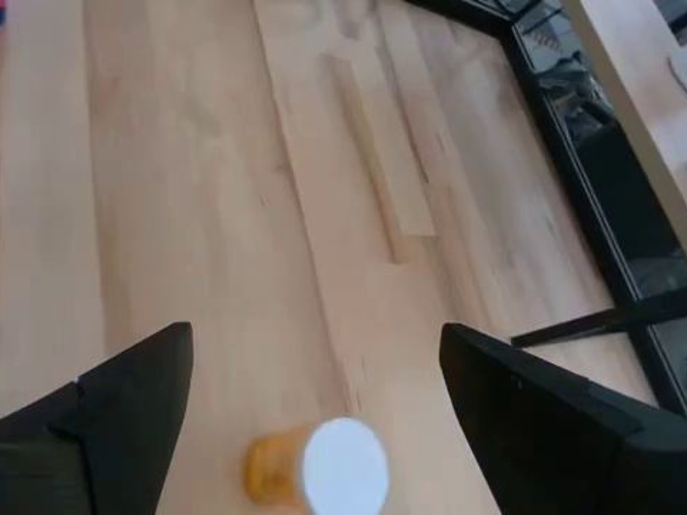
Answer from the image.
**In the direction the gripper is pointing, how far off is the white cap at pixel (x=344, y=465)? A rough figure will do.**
It's 6cm.

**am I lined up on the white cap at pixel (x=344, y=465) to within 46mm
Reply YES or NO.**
NO

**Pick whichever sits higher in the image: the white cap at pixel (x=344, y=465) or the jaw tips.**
The jaw tips are higher in the image.

